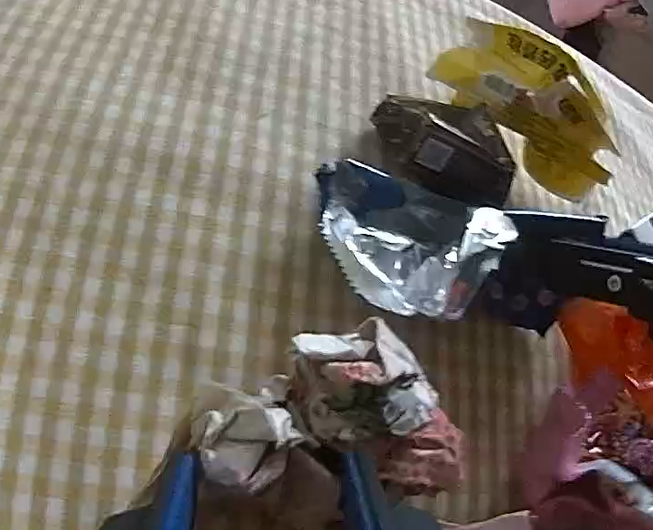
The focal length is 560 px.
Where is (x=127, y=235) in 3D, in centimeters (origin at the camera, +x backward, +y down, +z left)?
(-18.2, -1.1, 6.8)

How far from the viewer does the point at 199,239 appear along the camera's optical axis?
0.192m

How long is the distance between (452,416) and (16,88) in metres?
0.214

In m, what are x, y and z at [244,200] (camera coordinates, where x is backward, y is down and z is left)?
(-0.206, -0.024, 0.030)

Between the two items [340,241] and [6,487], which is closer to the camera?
[6,487]

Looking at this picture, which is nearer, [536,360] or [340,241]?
[340,241]

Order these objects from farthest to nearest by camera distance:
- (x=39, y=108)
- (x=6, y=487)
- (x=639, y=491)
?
(x=39, y=108) > (x=639, y=491) > (x=6, y=487)

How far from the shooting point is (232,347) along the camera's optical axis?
0.591ft

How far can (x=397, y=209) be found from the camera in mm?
202

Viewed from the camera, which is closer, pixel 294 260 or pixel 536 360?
pixel 294 260

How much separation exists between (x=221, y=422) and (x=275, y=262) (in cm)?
9.4

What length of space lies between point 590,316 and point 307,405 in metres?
0.151

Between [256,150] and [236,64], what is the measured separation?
0.049 meters

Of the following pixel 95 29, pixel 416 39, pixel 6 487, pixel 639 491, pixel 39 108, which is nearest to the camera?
pixel 6 487

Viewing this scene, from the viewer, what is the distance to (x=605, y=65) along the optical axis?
607mm

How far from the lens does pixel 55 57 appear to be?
0.660 feet

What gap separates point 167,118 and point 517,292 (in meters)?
0.152

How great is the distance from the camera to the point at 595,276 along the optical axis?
0.579 feet

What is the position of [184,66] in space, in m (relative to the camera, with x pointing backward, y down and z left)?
(-0.224, -0.087, 0.059)

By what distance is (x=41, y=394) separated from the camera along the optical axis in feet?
0.486

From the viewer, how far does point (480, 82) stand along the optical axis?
24.5cm

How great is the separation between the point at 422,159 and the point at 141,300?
0.119 m

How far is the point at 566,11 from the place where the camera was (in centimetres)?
57.3
